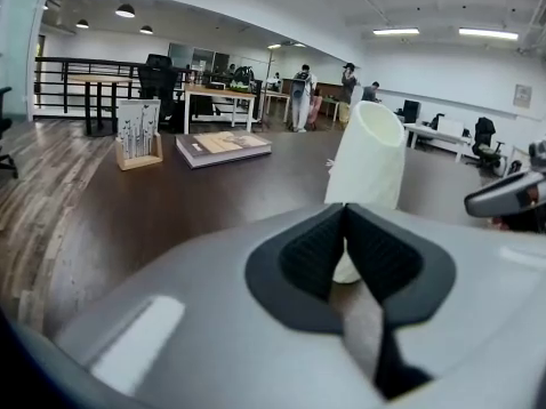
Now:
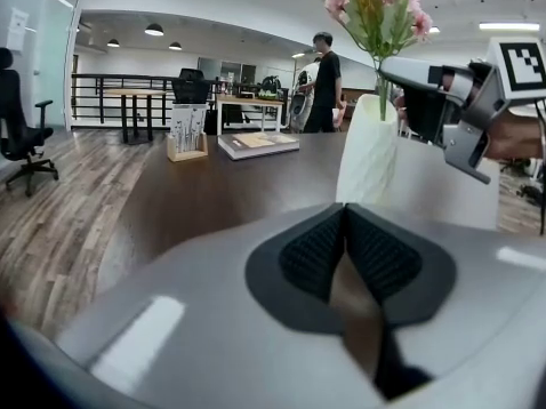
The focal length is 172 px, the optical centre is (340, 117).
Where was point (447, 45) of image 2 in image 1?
[424, 46]
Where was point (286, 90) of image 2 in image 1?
[259, 82]
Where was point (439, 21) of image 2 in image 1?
[420, 23]
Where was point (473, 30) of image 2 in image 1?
[452, 34]
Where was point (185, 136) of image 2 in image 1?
[136, 138]
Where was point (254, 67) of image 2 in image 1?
[227, 57]
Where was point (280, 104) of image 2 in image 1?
[252, 97]
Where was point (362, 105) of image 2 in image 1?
[356, 117]
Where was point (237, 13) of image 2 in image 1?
out of view
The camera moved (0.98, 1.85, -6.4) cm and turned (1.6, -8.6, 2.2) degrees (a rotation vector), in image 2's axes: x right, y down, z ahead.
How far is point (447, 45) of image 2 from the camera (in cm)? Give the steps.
Match in image 1: (424, 46)
Lens distortion: too large to triangulate
Depth ≈ 427.7 cm
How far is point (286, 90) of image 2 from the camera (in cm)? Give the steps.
Match in image 1: (259, 82)
Lens distortion: small
Corrected for the turn = (259, 82) rotated by (-1.6, 8.6, -2.2) degrees = (288, 91)
Parallax in x = 288 − 286 = 2 px, too small to triangulate
Depth ≈ 383.6 cm
